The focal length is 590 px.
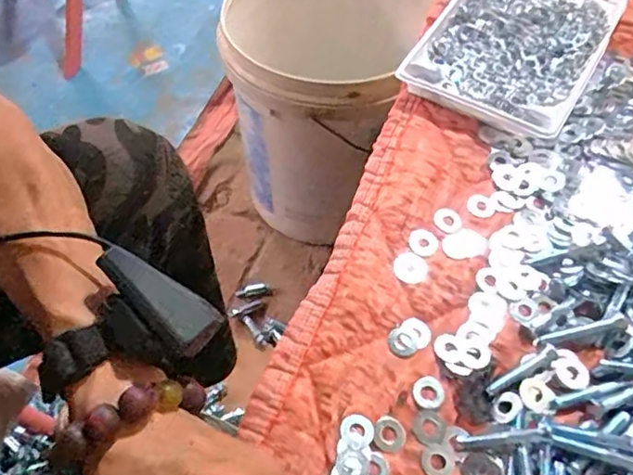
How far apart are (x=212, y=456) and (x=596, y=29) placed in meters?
0.53

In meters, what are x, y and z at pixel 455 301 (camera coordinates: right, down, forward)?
(0.103, 0.048, 0.448)

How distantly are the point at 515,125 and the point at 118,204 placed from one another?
0.34 metres

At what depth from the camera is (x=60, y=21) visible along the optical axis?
3.928ft

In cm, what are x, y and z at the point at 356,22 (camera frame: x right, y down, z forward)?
(5.8, -31.2, 85.3)

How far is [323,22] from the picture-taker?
869 millimetres

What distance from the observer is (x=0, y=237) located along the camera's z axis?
33.3 cm

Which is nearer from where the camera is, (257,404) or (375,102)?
(257,404)

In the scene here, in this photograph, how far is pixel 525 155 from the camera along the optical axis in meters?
0.52

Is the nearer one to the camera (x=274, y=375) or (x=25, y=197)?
(x=25, y=197)

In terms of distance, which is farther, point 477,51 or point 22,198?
point 477,51

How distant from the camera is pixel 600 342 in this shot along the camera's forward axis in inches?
16.87

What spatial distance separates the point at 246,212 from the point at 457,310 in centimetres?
64.4

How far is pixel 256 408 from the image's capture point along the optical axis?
0.40 m

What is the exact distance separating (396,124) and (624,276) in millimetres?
222

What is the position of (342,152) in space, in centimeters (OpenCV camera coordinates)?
(3.4, -11.1, 77.5)

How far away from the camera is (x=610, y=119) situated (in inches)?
20.71

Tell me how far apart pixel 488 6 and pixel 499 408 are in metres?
0.40

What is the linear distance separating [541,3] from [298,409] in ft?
1.54

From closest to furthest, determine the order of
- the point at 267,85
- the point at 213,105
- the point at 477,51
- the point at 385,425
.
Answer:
the point at 385,425 → the point at 477,51 → the point at 267,85 → the point at 213,105

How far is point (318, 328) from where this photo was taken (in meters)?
0.43

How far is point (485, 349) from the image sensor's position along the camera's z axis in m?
0.43

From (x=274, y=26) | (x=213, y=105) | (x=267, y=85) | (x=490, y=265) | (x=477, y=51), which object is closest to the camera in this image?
(x=490, y=265)
